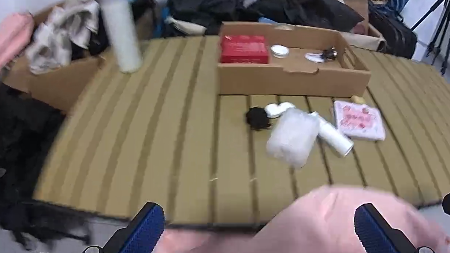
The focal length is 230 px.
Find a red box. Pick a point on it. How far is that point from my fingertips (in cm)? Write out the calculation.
Where the fingertips would meet: pixel (257, 198), depth ≈ 13.1 cm
Red box: pixel (238, 49), depth ≈ 46.6 cm
Forward = object depth - fingertip depth = 46.6 - 13.1 = 33.5 cm
Right of the fingertips ≈ -4.2 cm
Down from the fingertips ≈ -23.3 cm
Straight-line distance = √(forward² + right² + down²) = √(33.5² + (-4.2)² + (-23.3)²) = 41.0 cm
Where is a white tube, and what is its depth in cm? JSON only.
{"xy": [116, 11], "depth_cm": 34.2}
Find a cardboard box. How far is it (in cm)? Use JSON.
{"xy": [293, 75], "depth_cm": 39.6}
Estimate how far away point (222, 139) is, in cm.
35.8
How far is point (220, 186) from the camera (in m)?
0.306
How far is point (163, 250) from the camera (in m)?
0.308
